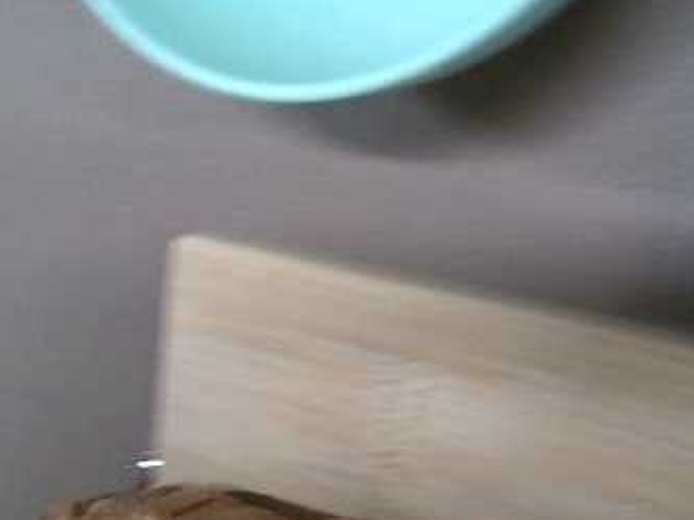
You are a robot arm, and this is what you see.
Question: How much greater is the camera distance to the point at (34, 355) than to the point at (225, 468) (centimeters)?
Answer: approx. 5.2 cm

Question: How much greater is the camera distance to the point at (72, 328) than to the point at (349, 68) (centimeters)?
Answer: approx. 9.8 cm

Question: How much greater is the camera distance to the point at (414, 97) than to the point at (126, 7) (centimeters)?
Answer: approx. 2.6 cm

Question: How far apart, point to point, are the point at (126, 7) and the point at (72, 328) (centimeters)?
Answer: approx. 11.8 cm

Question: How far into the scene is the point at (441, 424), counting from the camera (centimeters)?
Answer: approx. 17.9 cm

